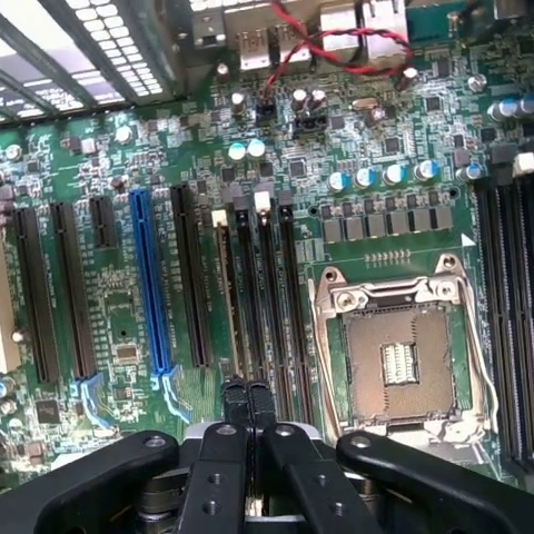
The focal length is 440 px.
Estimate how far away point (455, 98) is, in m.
0.206
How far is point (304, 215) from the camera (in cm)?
21.5
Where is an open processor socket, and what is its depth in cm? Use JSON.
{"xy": [401, 362], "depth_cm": 21.4}
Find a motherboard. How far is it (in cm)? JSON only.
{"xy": [122, 322], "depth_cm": 22.6}
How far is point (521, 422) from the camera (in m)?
0.209
